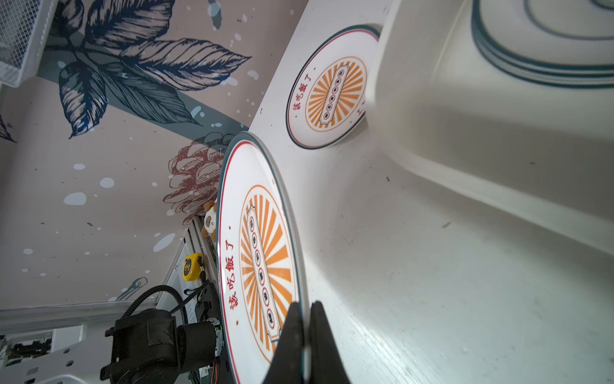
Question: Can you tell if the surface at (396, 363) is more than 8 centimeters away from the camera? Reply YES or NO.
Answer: YES

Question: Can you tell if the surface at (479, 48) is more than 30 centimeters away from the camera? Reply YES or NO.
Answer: NO

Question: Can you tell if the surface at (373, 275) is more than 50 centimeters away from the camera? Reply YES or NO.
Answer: NO

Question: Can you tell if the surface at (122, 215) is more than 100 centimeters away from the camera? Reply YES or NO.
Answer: NO

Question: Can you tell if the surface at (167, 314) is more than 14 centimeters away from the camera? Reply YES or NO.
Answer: YES

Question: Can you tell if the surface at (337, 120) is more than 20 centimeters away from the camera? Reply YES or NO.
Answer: YES

